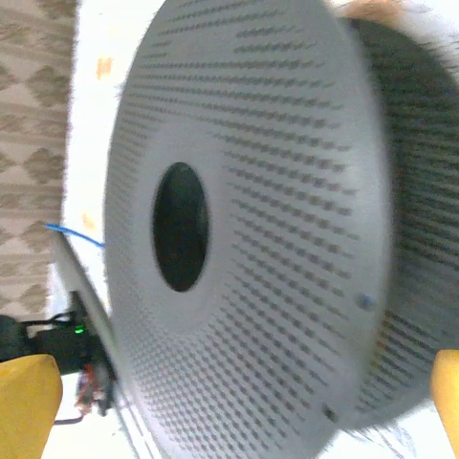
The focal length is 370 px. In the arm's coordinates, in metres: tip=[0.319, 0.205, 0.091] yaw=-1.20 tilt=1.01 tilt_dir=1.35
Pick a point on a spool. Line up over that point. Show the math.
Spool: pixel (258, 240)
Where the gripper would land: (289, 360)
Offset right in the image ≈ -0.012 m
Offset up in the image ≈ 0.033 m
Image right, in the arm's axes = (cos(yaw), sin(yaw)) = (cos(-1.20), sin(-1.20)) = (0.362, -0.932)
Image up, in the arm's axes = (-sin(yaw), cos(yaw)) = (0.932, 0.362)
Move = offset right · image right + offset up · image up = -0.012 · (0.362, -0.932) + 0.033 · (0.932, 0.362) = (0.026, 0.023) m
Target = tip + move = (0.319, 0.205) + (0.026, 0.023) = (0.345, 0.228) m
Length of the move = √(0.026² + 0.023²) = 0.035 m
Lined up before the move (within 0.02 m)? 0.035 ≥ 0.02, so no
